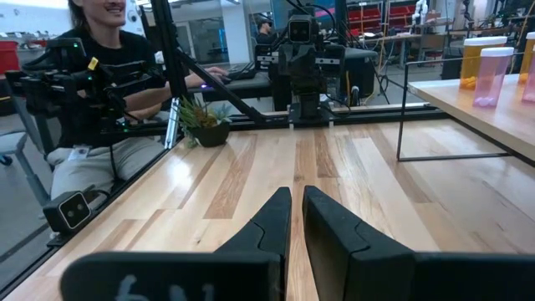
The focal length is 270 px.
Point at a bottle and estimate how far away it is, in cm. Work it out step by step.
Pixel: (495, 55)
Opposite edges: (489, 106), (497, 47)
Size in pixels = sqrt((497 - 489)^2 + (106 - 47)^2) = 60 px
Actual size: about 6.1 cm
Distance = focal length * actual size / size in pixels = 270 * 6.1 / 60 = 27.4 cm
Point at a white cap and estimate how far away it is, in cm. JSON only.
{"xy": [486, 41], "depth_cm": 34.7}
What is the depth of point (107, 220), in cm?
42.7
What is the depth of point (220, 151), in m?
0.65
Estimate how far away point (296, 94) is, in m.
0.73
